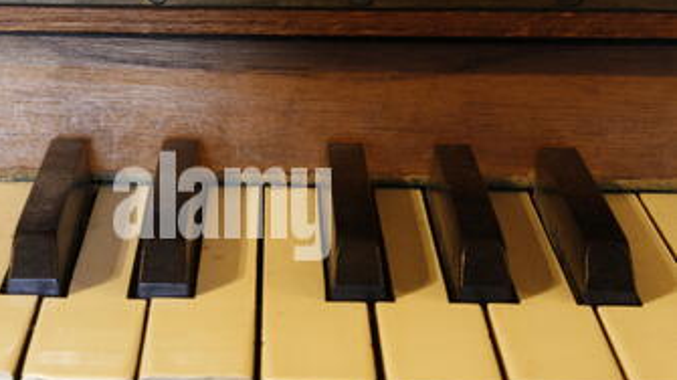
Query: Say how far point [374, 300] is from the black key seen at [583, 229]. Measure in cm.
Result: About 5.2 cm
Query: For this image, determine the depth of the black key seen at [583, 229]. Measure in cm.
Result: About 53.1 cm
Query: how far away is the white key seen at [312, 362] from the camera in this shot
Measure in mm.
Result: About 497 mm
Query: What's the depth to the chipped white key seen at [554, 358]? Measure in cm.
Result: About 49.9 cm
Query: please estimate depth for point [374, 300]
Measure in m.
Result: About 0.523 m
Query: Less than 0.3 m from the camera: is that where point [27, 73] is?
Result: No
